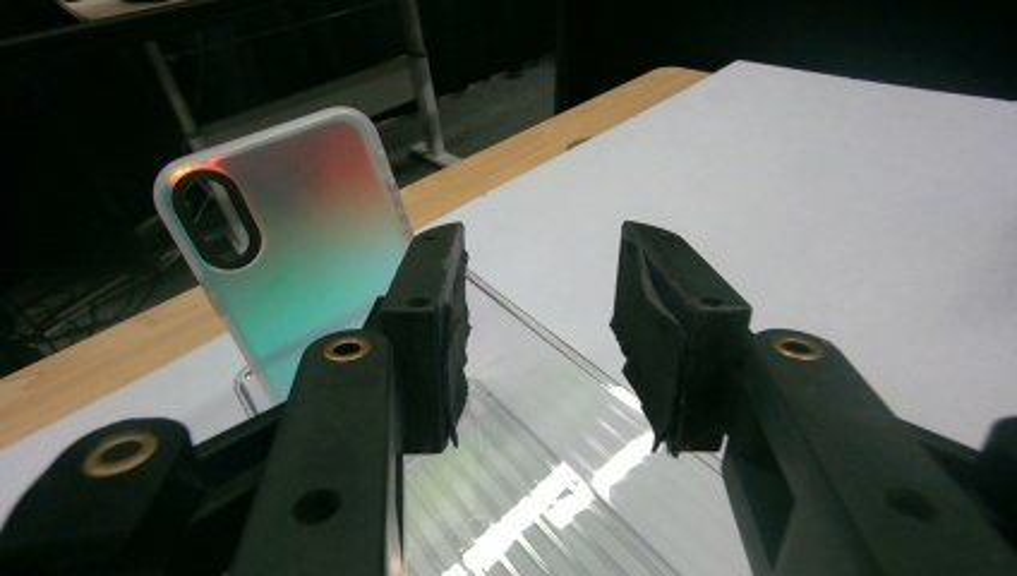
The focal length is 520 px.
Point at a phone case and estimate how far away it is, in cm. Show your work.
Location: (281, 205)
Edges: (207, 292), (394, 184)
Size in pixels = sqrt((394 - 207)^2 + (292 - 184)^2) = 216 px
Actual size: about 7.3 cm
Distance = focal length * actual size / size in pixels = 520 * 7.3 / 216 = 17.6 cm
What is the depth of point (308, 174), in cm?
17.4
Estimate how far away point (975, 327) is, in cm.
26.5
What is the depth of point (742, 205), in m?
0.373
